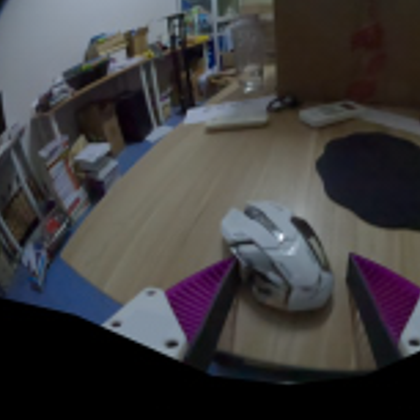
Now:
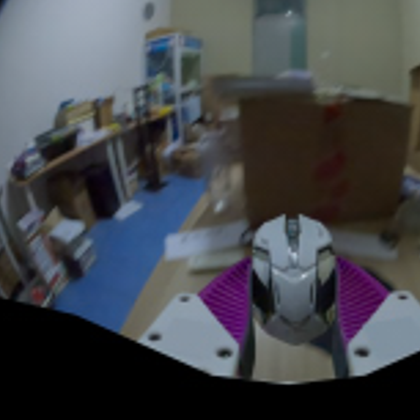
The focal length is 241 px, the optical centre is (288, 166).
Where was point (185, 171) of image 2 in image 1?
hidden
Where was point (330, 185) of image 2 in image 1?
[368, 57]
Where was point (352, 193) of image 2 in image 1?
[391, 72]
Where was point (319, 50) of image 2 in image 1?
out of view
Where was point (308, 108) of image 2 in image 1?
out of view
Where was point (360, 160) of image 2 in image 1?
[399, 36]
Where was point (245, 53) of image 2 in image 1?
out of view
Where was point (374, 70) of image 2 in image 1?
hidden
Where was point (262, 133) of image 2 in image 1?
out of view
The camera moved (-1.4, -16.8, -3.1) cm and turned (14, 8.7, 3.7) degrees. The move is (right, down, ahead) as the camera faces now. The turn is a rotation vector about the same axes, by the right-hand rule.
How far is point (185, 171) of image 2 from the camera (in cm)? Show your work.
Same point in image 1: hidden, so can't triangulate
Depth ≈ 269.6 cm
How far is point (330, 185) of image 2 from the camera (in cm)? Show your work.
Same point in image 1: (368, 57)
Lens distortion: too large to triangulate
Depth ≈ 56.5 cm
